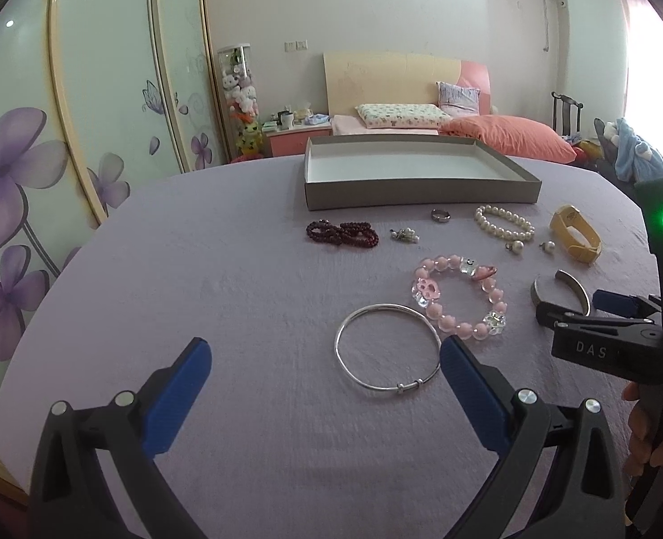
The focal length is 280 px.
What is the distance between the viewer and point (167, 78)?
0.987 meters

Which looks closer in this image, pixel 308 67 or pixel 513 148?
pixel 513 148

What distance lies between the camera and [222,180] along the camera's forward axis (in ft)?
1.357

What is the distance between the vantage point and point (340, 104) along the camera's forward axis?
1.897 m

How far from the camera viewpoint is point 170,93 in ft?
3.452

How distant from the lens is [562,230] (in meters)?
0.231

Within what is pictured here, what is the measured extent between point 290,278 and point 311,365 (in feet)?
0.276

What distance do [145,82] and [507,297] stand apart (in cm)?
153.7

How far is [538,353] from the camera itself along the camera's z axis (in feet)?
0.499

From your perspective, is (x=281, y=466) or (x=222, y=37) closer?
(x=281, y=466)

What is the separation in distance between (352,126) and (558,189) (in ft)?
5.238

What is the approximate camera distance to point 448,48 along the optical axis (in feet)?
5.344

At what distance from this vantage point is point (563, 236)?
23.2 centimetres

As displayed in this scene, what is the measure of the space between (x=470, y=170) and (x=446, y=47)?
225.3 cm

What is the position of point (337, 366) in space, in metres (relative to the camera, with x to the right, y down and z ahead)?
(0.004, 0.061, 0.166)

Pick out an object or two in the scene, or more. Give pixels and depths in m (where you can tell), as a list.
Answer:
- yellow watch (574, 236)
- pearl bracelet (502, 221)
- thin silver bangle (388, 345)
- empty grey tray (418, 194): 0.299 m
- grey open cuff (561, 287): 0.193 m
- pink bead bracelet (460, 295)

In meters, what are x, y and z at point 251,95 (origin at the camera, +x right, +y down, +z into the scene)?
(-0.600, -1.302, 1.708)

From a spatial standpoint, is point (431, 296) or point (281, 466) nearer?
point (281, 466)
